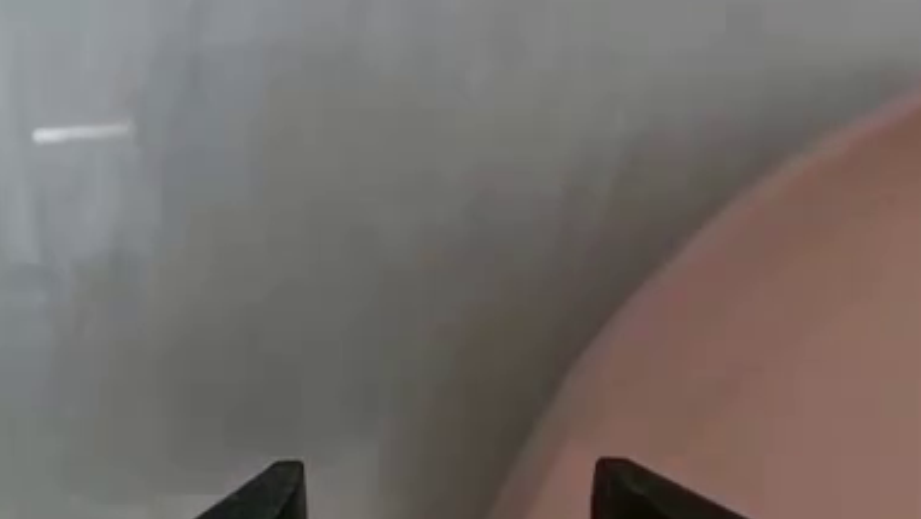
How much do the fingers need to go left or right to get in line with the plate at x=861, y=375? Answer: For the plate at x=861, y=375: 0.073 m right.
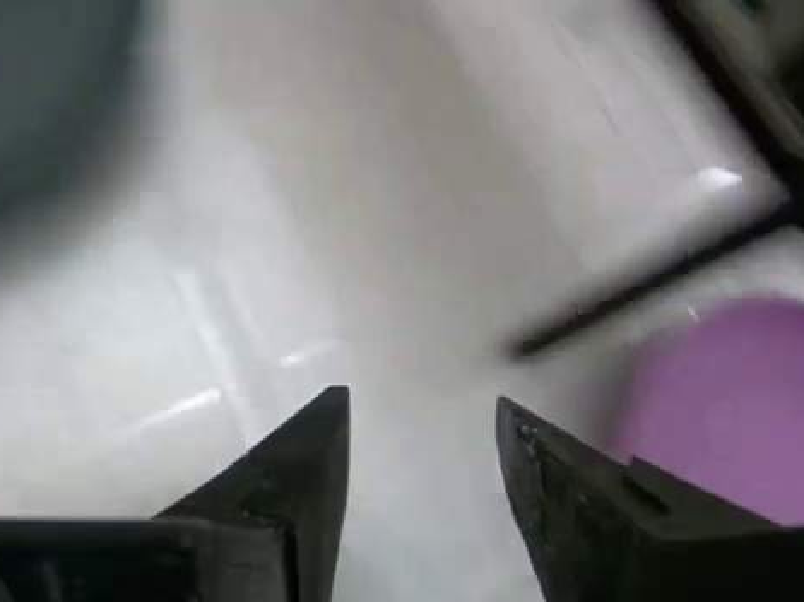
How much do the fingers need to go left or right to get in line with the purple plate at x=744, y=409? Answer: For the purple plate at x=744, y=409: 0.157 m right.
